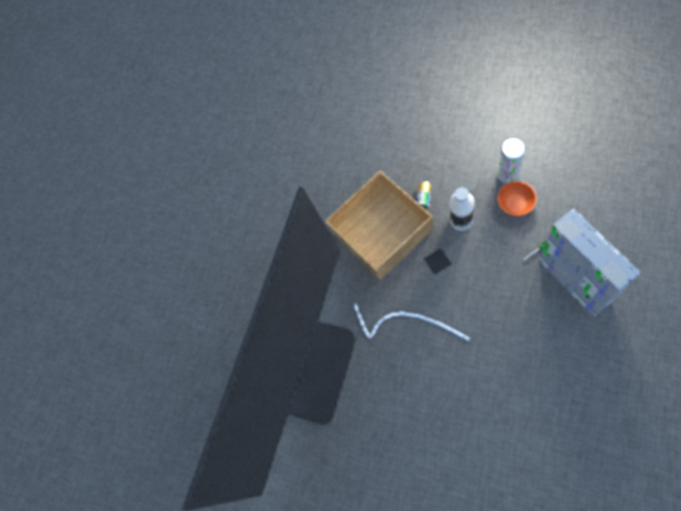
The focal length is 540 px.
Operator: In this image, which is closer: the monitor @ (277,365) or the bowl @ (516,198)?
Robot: Closer: the monitor
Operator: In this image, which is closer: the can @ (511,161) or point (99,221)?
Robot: Closer: the can @ (511,161)
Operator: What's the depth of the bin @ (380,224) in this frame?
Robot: I'd say 4.5 ft.
